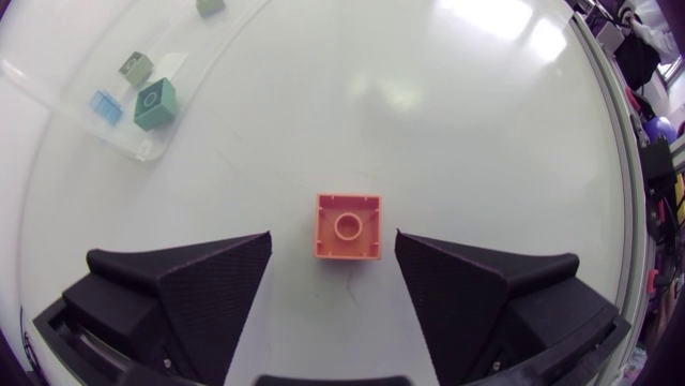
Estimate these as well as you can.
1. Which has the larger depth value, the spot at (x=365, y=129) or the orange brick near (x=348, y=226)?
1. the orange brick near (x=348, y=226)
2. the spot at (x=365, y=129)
2
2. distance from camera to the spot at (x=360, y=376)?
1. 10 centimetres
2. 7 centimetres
1
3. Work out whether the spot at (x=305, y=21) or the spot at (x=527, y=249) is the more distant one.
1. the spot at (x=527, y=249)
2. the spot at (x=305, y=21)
2
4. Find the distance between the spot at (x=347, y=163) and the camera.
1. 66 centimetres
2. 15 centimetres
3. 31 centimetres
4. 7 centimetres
2
